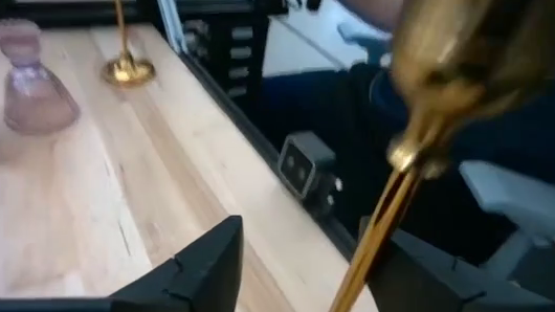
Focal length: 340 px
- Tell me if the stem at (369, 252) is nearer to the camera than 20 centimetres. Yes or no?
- Yes
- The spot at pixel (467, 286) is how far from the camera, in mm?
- ~62 millimetres
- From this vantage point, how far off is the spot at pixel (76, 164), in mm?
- ~314 millimetres
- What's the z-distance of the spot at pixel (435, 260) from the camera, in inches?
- ~2.9 inches
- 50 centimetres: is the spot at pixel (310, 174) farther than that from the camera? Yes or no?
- No
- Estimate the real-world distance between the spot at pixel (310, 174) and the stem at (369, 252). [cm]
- ~21.5 centimetres
